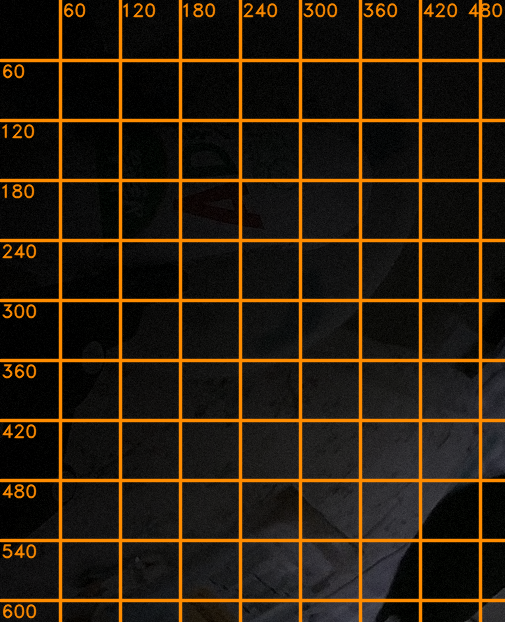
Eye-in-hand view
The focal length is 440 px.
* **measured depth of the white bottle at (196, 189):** 9.6 cm
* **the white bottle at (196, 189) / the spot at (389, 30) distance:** 48.0 cm
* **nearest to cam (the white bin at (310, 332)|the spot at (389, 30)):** the white bin at (310, 332)
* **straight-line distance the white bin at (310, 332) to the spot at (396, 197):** 8.2 cm
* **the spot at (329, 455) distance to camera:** 29.9 cm
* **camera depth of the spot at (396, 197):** 20.1 cm
